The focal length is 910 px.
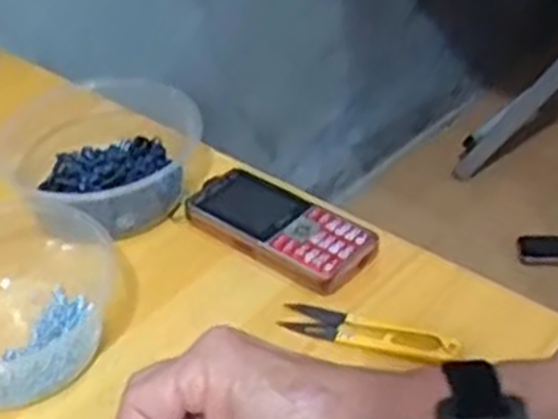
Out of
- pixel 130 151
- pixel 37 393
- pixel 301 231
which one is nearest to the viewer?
pixel 37 393

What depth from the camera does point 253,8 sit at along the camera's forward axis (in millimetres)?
1135

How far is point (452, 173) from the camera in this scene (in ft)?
5.005

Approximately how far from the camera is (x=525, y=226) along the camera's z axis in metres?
1.447

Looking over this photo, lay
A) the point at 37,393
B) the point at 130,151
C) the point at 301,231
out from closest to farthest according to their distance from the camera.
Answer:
the point at 37,393 < the point at 301,231 < the point at 130,151

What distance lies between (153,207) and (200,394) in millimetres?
261

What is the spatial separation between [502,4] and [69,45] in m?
0.720

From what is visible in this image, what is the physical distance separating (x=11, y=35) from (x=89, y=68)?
0.322 ft

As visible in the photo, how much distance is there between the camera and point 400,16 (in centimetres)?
141.4

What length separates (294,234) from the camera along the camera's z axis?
592 mm

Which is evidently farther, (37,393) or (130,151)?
(130,151)

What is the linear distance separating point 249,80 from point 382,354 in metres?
0.701

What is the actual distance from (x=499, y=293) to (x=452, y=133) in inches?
39.83

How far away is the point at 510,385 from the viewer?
0.383 metres

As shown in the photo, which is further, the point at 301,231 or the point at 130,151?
the point at 130,151

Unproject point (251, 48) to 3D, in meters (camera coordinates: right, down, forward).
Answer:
(-0.036, -0.201, 1.160)

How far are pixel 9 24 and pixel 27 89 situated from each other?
0.110m

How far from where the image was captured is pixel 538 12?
1.385 m

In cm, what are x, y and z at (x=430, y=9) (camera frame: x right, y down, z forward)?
(23.1, -30.4, 143.8)

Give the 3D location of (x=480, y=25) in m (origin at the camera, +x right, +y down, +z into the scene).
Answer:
(0.316, -0.287, 1.478)

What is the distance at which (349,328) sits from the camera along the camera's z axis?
1.785 feet

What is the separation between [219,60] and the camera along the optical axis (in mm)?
1130
